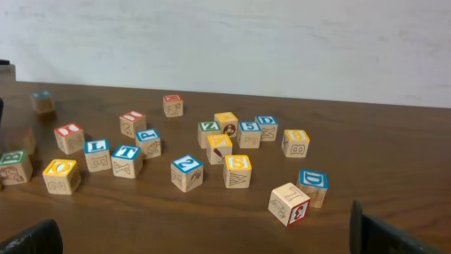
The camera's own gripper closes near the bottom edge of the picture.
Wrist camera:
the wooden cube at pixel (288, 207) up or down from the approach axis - down
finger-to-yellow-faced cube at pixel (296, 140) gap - 33.9 centimetres
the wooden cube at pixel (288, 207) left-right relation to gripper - right
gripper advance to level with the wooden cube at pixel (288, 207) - 17.3 centimetres
